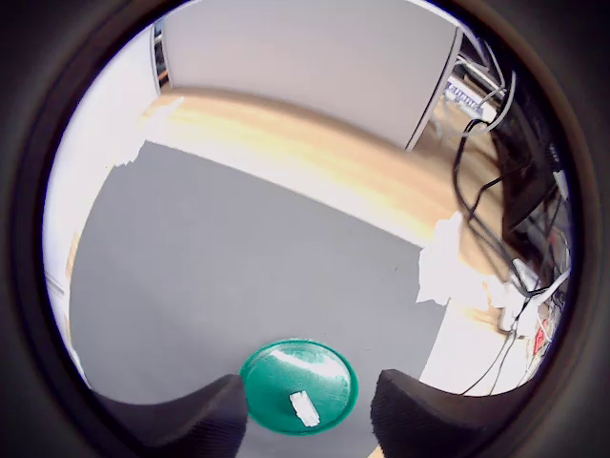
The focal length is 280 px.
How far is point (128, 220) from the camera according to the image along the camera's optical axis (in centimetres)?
20.1

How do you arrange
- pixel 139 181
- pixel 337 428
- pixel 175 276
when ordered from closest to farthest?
pixel 337 428
pixel 175 276
pixel 139 181

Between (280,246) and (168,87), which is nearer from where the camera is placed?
(280,246)

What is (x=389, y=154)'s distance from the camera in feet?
0.788

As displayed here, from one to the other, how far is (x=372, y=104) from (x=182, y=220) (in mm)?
198

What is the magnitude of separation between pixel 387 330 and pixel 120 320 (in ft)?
0.766

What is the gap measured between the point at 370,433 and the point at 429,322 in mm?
112

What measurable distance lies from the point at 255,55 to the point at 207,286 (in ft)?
0.731

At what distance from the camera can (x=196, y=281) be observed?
0.187m

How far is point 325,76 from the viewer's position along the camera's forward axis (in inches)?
8.05

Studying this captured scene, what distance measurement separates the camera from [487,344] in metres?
0.175

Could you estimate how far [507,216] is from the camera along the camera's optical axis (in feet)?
0.691

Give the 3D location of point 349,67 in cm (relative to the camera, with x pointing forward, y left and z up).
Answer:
(18.3, -3.6, 14.8)

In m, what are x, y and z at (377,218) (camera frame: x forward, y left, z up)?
(0.214, -0.056, 0.014)

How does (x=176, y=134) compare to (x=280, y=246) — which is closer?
(x=280, y=246)

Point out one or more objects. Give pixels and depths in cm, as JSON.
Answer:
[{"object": "green lid", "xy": [286, 367], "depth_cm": 16.7}, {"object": "white terminal", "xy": [304, 407], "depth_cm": 14.3}]

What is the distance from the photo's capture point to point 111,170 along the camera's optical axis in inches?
8.75

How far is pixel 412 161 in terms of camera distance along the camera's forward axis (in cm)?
24.0
